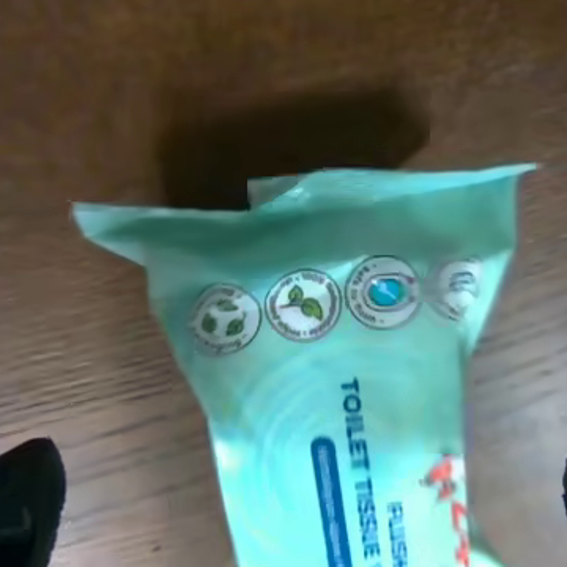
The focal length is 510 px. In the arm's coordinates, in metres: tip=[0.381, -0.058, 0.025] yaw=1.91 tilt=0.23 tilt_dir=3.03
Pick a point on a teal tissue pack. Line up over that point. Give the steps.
Teal tissue pack: pixel (339, 378)
Spot straight below the gripper: (317, 450)
Gap right in the picture ≈ 0.004 m
Gap up in the picture ≈ 0.014 m
Picture right, in the arm's axes = (cos(yaw), sin(yaw)) = (cos(1.91), sin(1.91)) = (-0.333, 0.943)
Picture up, in the arm's axes = (-sin(yaw), cos(yaw)) = (-0.943, -0.333)
Move = gap right × picture right + gap up × picture up = 0.004 × (-0.333, 0.943) + 0.014 × (-0.943, -0.333) = (-0.015, -0.001) m
Goal = tip + move = (0.381, -0.058) + (-0.015, -0.001) = (0.366, -0.059) m
Distance to move = √((-0.015)² + (-0.001)²) = 0.015 m
Already lined up (within 0.02 m)? 0.015 < 0.02, so yes
